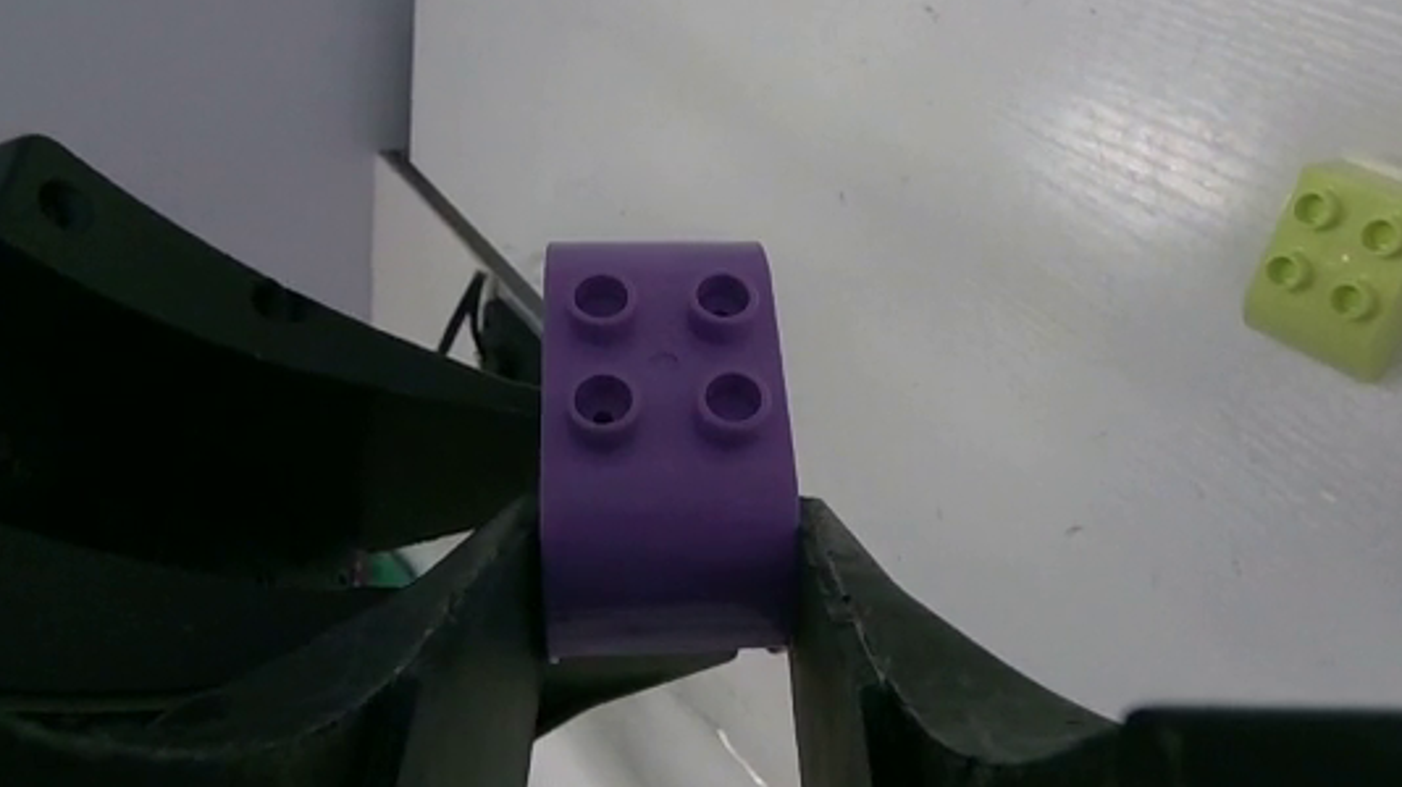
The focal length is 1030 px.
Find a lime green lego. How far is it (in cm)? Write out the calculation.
Pixel: (1361, 242)
Opposite edges: (1306, 354), (1393, 180)
Span in pixels = √((1393 - 1306)² + (354 - 180)²) = 195 px
Actual span ≈ 4.4 cm
Distance = focal length · actual span / span in pixels = 1030 · 4.4 / 195 = 23.2 cm
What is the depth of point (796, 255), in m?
0.42
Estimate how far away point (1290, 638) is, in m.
0.28
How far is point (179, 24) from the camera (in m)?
0.64
